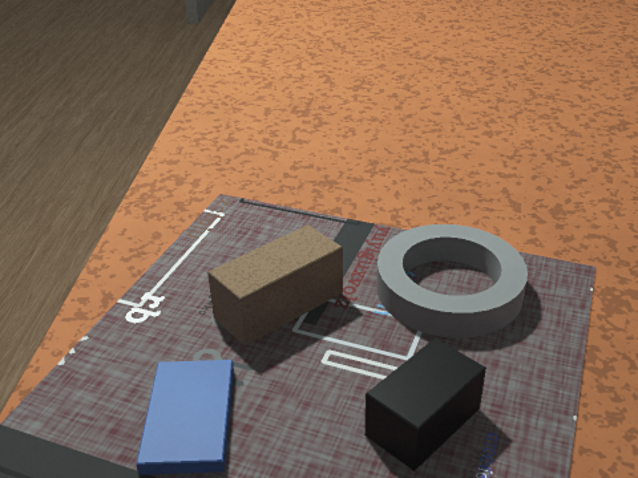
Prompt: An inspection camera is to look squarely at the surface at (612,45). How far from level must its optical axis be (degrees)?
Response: 90

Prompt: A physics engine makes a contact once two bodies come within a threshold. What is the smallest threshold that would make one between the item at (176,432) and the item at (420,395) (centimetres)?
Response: 8.6

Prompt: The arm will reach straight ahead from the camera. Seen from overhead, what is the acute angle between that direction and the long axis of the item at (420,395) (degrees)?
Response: 45

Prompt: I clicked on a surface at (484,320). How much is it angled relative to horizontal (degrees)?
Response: 90

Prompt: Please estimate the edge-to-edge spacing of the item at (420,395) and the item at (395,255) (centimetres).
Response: 4.4

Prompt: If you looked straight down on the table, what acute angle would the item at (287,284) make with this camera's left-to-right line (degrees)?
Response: 40

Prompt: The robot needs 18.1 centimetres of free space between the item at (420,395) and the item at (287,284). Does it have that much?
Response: no

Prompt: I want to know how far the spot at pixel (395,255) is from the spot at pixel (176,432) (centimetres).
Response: 22.2

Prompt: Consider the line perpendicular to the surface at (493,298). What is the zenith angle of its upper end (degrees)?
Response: 0

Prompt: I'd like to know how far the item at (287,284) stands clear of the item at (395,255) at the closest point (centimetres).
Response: 2.7

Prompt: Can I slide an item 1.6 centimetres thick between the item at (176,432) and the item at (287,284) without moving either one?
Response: yes

